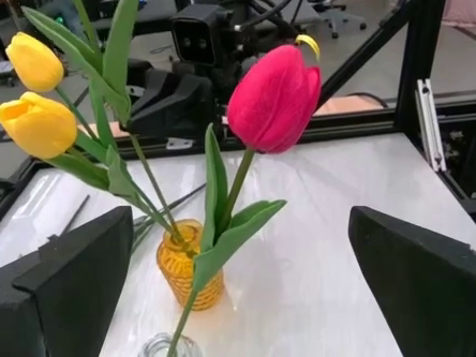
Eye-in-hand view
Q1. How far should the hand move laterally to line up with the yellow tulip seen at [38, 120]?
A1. left by 4.0 inches

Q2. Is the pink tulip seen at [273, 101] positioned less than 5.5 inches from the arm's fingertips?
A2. yes

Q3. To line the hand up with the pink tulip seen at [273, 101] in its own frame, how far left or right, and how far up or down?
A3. right by 0.6 inches, up by 1.3 inches

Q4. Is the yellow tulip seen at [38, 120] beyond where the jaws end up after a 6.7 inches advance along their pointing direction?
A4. no

